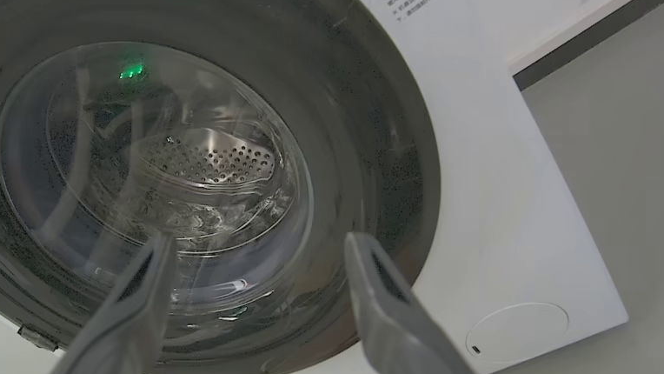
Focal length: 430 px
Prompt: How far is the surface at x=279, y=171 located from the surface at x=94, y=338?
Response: Estimated: 35.9 centimetres.

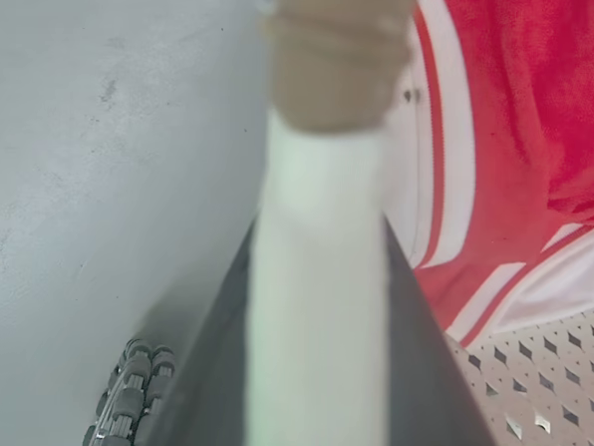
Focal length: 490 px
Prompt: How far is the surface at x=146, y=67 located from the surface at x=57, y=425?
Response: Estimated: 33.8 centimetres.

